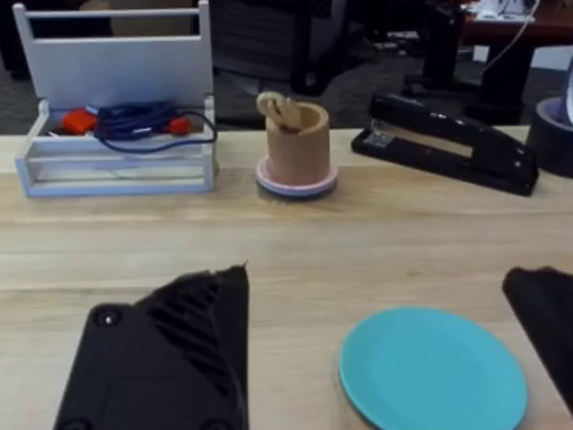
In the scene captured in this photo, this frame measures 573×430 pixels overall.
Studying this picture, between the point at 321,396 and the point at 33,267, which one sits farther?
the point at 33,267

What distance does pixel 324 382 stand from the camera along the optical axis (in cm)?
36.8

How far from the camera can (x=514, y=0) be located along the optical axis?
4.724 feet

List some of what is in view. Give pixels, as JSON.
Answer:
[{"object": "clear tray", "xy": [116, 99]}]

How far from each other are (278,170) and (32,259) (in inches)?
9.17

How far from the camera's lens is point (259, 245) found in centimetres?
48.6

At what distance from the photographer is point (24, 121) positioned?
8.896ft

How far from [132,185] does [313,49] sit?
1.509 m

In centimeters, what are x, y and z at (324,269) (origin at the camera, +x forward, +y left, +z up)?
(46.2, -3.0, -4.4)

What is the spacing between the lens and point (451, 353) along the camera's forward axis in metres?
0.384

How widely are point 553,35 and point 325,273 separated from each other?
1.196 meters

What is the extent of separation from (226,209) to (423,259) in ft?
0.593

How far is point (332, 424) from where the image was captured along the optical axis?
34.1 centimetres

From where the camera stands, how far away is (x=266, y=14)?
74.42 inches

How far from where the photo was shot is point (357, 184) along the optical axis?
573 mm

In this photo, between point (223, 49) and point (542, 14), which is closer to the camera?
point (542, 14)

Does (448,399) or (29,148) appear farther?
(29,148)

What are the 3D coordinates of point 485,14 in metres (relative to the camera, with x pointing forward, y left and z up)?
(1.403, -0.467, 0.470)
